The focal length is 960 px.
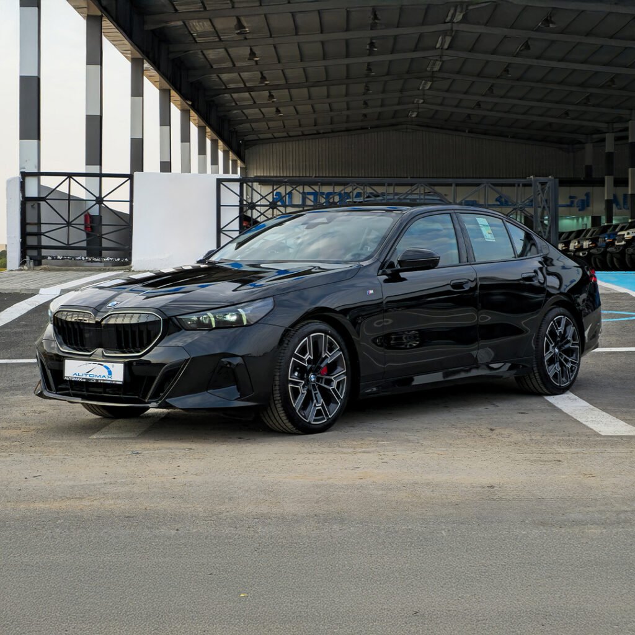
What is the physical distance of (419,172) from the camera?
196 feet

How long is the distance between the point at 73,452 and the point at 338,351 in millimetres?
1693

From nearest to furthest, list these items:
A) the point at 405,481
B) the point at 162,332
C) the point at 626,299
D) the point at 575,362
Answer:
the point at 405,481 → the point at 162,332 → the point at 575,362 → the point at 626,299

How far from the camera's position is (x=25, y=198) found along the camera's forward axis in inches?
871

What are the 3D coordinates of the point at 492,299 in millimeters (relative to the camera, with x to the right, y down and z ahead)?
(1281, -129, 7039)

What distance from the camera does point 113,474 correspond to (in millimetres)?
4820

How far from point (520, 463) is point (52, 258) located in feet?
61.5

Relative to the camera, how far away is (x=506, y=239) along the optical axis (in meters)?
7.52

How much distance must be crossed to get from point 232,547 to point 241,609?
0.62 meters

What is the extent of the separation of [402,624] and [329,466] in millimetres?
2089

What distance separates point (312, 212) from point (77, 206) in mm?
17125

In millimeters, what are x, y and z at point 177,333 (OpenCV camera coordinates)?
(-800, 94, 5508)

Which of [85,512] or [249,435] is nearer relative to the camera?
[85,512]

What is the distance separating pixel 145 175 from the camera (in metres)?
21.3

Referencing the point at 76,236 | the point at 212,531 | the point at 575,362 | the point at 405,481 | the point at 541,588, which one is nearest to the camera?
the point at 541,588

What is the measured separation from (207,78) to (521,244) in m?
33.2

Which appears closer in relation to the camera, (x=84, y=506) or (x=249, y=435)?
(x=84, y=506)

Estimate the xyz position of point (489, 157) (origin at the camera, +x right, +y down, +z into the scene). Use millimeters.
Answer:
(10729, -9994, 60031)

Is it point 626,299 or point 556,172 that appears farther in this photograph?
point 556,172

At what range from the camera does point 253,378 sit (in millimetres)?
5535

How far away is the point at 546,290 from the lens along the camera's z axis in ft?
24.5

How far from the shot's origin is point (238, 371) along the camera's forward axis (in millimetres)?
5496

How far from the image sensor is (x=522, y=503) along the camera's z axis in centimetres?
427
